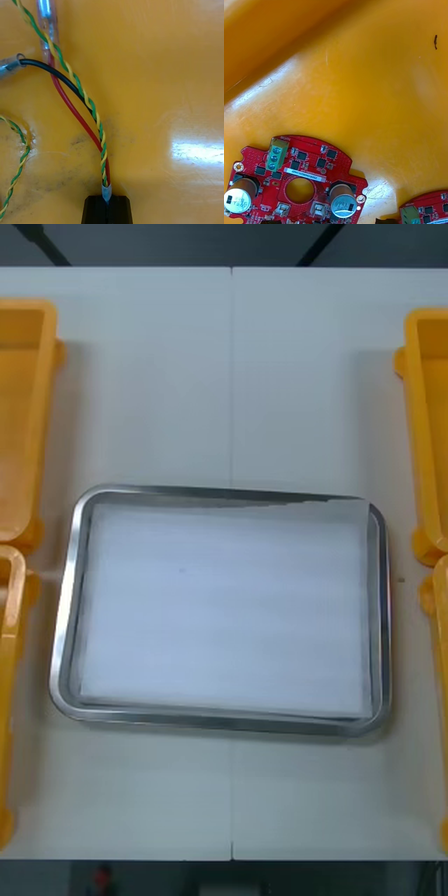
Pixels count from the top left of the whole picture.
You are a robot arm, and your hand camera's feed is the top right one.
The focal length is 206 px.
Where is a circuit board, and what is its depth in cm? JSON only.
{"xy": [267, 176], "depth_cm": 13.3}
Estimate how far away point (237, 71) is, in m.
0.119
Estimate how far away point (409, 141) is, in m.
0.135
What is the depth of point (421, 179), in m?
0.145
